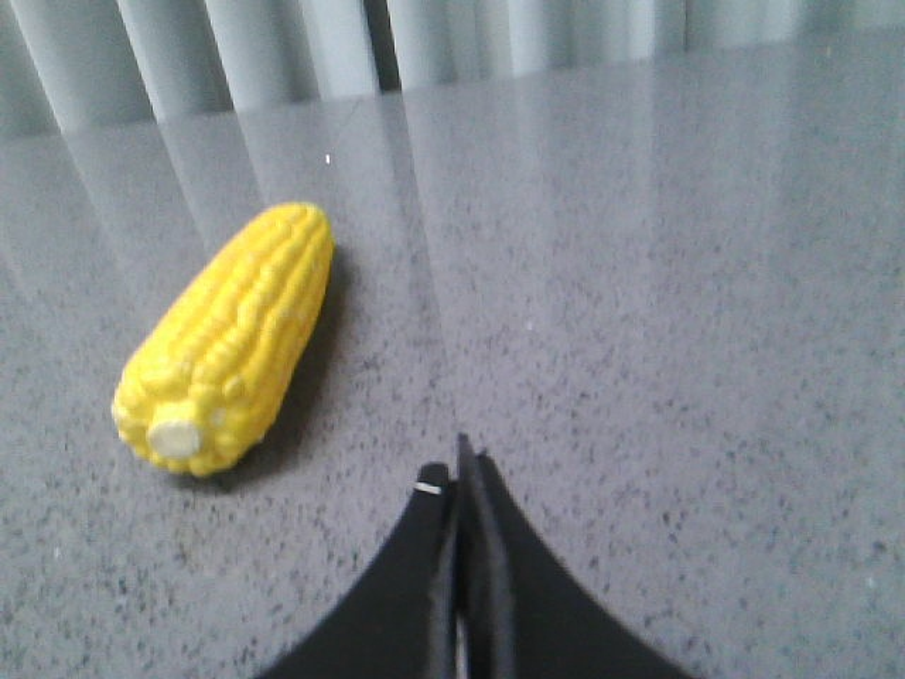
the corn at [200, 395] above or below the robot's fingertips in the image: above
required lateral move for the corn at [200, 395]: left
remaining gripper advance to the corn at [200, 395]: 90 mm
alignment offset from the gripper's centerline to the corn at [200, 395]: 78 mm to the left; 23 mm down
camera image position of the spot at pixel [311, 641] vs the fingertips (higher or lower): lower
